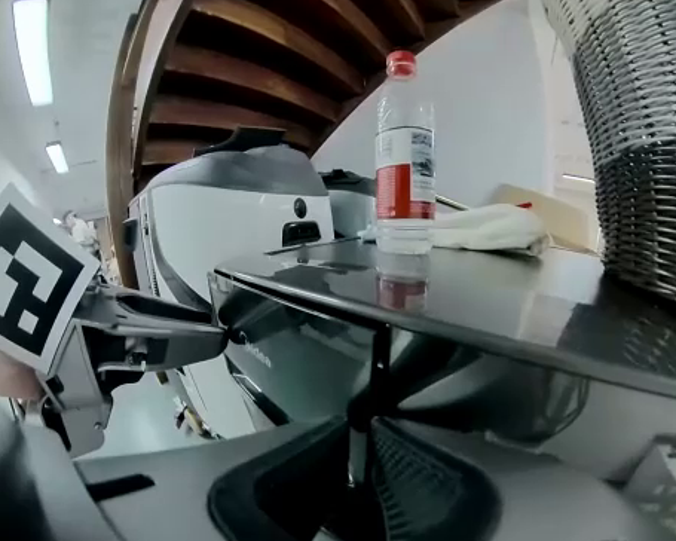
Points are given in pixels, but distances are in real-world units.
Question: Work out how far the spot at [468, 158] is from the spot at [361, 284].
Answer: 149 cm

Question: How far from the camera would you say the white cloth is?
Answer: 26 cm

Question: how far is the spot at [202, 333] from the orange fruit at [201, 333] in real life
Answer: No orange fruit in this image

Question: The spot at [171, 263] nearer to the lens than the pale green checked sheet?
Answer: Not found

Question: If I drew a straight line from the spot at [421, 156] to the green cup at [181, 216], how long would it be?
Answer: Not in frame

